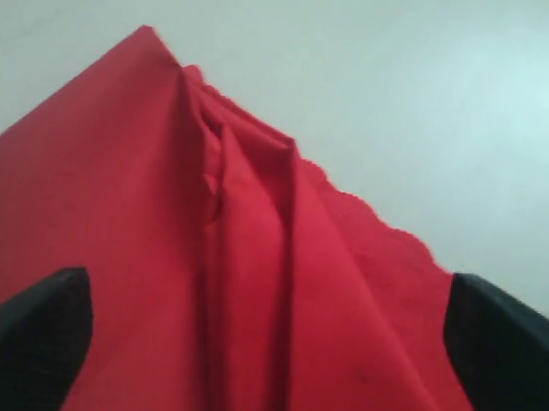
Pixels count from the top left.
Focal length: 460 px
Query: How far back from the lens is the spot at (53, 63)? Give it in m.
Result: 0.308
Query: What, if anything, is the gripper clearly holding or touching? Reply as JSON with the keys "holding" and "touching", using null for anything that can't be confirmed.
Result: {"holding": null, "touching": null}
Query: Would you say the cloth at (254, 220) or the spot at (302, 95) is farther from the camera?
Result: spot at (302, 95)
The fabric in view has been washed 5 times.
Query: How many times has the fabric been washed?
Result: 5 times
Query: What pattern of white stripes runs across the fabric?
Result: The fabric has no white stripes; it is plain red.
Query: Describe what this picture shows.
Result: A folded, rumpled piece of fabric lies on a pale, plain surface, with dark gripper fingertips at the left and right edges.
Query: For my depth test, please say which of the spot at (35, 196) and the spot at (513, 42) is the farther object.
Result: spot at (513, 42)
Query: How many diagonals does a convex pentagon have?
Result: A convex pentagon has five diagonals.
